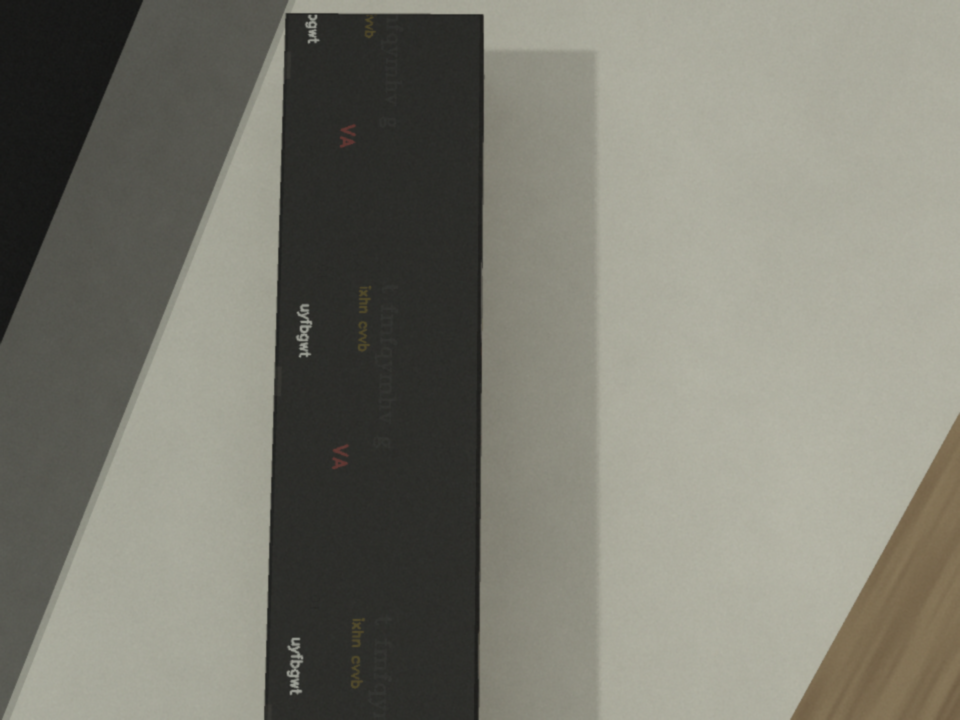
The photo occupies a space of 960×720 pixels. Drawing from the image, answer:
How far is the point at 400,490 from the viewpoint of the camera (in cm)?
50.3

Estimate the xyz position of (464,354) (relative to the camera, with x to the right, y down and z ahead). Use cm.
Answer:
(-0.3, -0.1, 51.0)

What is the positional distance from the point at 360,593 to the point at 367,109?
0.103 m

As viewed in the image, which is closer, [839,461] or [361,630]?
[361,630]

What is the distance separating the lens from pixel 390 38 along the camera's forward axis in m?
0.528

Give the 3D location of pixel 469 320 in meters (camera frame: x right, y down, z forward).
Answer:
(-0.002, -0.008, 0.512)

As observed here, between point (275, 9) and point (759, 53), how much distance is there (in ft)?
2.668

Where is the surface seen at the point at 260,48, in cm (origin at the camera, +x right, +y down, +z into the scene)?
(-11.9, -16.8, 134.7)

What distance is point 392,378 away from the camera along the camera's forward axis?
50.9 cm

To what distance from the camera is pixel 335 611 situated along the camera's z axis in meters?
0.496

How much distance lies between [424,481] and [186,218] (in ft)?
2.746

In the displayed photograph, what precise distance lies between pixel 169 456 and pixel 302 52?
9.3cm

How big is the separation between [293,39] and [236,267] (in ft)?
0.184

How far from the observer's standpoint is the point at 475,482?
0.503 m

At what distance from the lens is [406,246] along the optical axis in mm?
516

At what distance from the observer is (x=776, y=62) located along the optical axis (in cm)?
56.7

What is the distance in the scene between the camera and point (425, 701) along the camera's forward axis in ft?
1.613

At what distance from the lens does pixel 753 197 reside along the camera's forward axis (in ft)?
1.833

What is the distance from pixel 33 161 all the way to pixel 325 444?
2.567 ft
